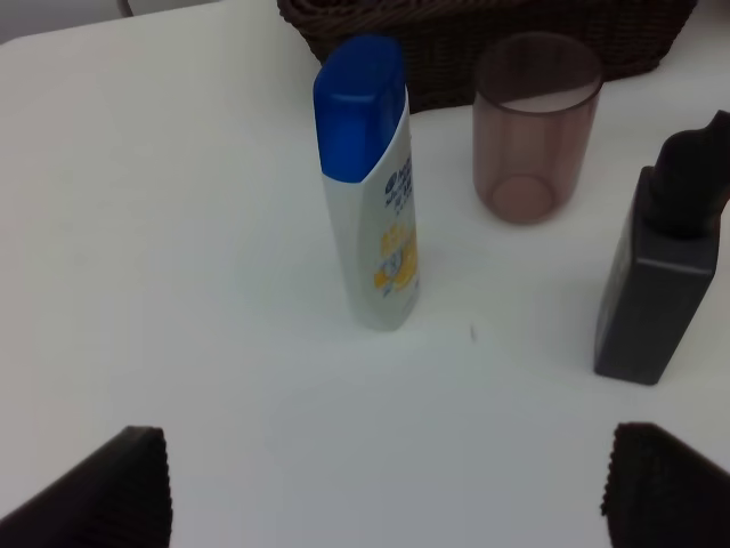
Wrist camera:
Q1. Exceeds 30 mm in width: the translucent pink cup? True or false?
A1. true

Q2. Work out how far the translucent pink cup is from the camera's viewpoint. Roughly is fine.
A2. I'd estimate 376 mm.

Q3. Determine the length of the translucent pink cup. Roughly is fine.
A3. Somewhere around 116 mm.

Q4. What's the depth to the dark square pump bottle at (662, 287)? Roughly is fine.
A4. Maybe 305 mm.

